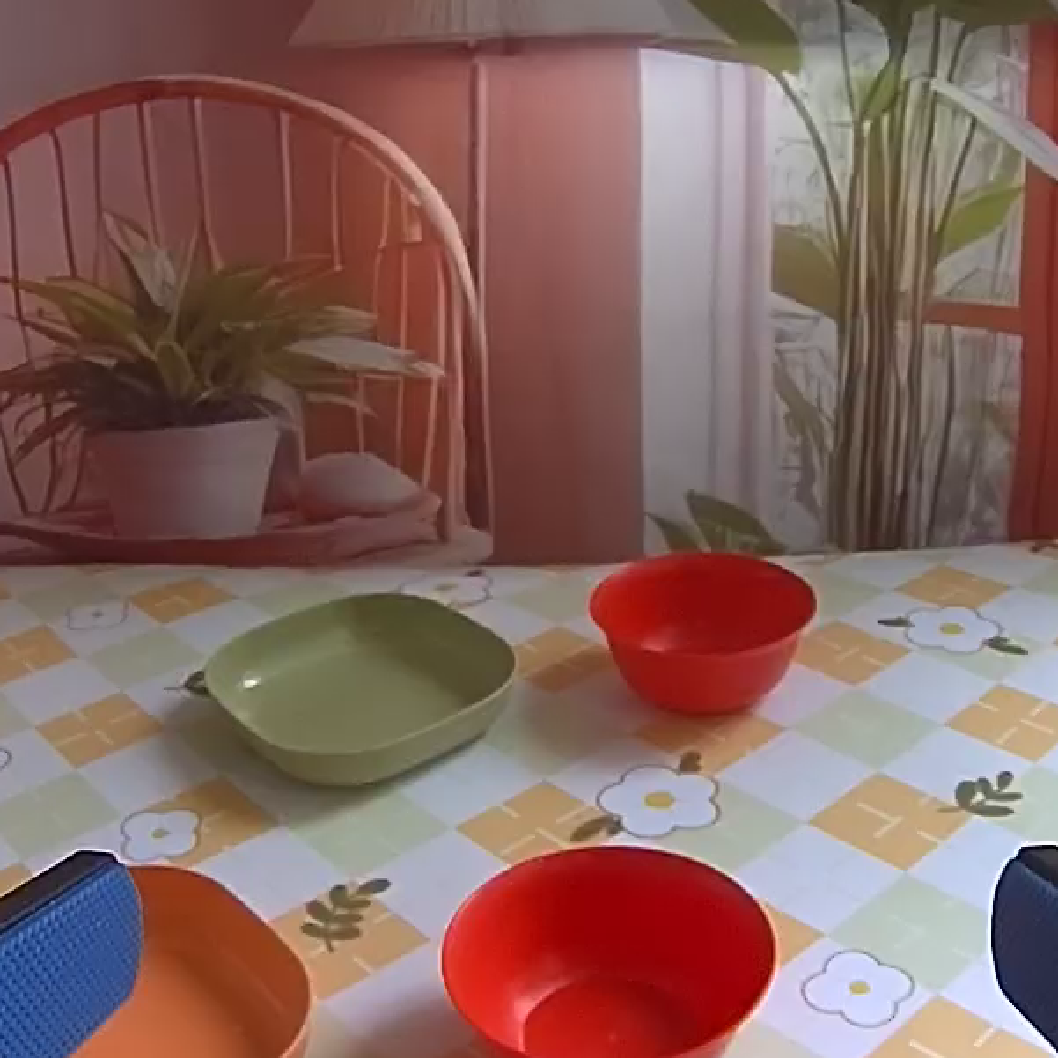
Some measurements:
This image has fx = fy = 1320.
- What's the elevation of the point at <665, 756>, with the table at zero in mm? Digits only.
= 0
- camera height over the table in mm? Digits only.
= 372
